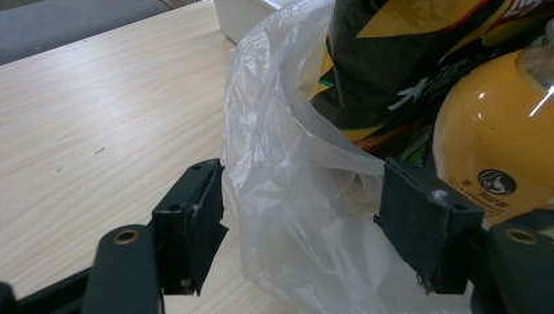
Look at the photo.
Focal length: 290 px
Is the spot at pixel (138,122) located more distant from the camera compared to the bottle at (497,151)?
Yes

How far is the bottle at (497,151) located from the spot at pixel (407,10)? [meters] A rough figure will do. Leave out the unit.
0.06

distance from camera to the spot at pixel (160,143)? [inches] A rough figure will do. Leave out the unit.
10

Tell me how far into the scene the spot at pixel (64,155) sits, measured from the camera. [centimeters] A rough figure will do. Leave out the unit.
25

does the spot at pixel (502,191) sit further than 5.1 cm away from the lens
Yes

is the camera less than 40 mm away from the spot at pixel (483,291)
No

